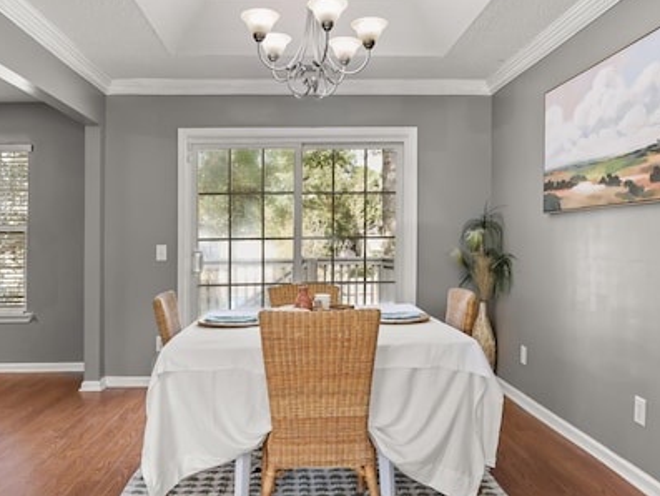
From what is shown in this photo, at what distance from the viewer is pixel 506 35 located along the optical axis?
3.98 metres

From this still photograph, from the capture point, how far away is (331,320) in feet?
7.41

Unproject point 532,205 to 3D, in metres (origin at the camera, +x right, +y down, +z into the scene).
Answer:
(1.34, -0.29, 4.35)

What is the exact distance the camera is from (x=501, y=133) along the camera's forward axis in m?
4.92

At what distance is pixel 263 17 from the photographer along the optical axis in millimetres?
2918

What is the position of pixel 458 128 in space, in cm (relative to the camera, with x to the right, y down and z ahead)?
(101, -95, 511)

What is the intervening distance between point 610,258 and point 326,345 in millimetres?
1852

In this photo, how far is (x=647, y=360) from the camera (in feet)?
10.1

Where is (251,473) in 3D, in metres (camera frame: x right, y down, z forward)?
(-0.40, 1.14, 3.17)

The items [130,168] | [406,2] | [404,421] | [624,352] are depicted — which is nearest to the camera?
[404,421]

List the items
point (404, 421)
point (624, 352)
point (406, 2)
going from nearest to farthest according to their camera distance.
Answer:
point (404, 421), point (624, 352), point (406, 2)

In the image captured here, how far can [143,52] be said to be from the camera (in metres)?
4.11

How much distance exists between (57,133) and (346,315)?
416cm

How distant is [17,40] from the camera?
10.7 ft

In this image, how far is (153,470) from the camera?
257 cm

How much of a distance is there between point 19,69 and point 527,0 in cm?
277

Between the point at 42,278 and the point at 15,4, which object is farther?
the point at 42,278

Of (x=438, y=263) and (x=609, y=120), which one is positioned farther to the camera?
(x=438, y=263)

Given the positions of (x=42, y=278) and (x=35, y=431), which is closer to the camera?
(x=35, y=431)

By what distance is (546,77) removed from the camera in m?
4.11

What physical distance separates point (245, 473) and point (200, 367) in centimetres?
54

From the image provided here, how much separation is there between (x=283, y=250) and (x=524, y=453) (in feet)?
7.82

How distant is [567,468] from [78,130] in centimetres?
455
